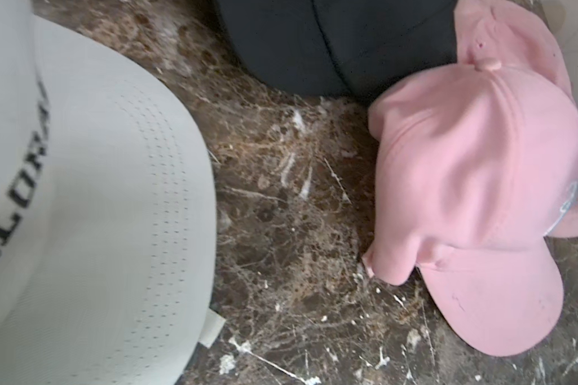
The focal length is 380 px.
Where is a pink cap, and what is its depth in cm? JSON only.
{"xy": [477, 129], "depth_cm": 21.5}
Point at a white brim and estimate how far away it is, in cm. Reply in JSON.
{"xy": [97, 333], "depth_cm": 15.4}
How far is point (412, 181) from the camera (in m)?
0.221
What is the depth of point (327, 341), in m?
0.228
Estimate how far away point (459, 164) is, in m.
0.218
